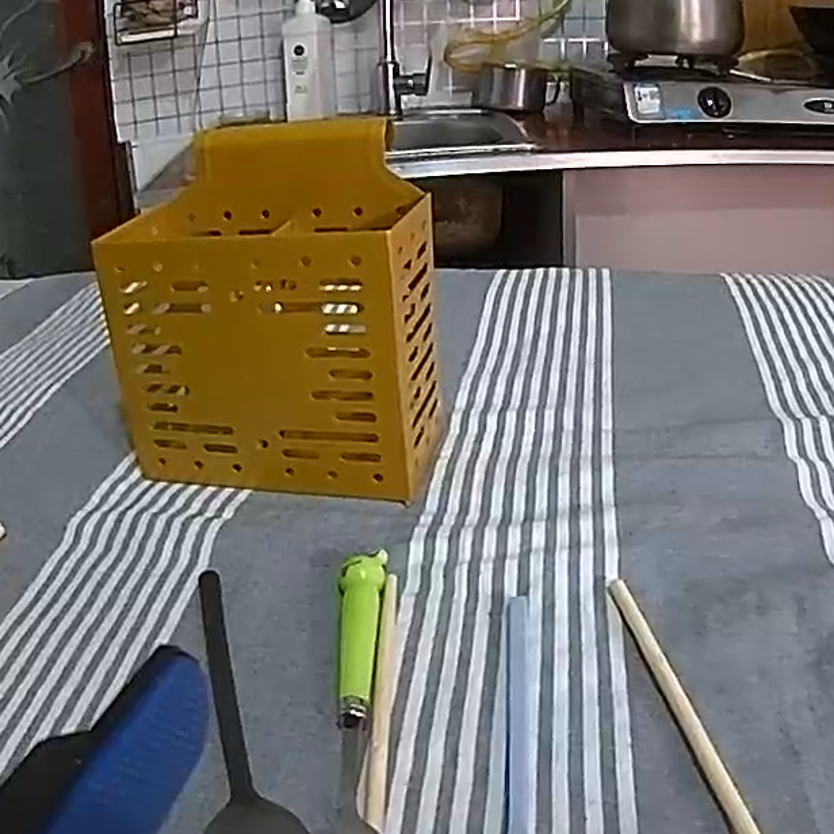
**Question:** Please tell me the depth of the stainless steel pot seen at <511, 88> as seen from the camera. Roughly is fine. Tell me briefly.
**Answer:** I'd estimate 152 cm.

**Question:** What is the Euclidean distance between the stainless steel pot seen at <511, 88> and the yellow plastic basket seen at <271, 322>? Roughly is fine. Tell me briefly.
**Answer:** Straight line: 130 cm.

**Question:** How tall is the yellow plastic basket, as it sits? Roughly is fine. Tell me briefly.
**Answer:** Its top is 15 cm up.

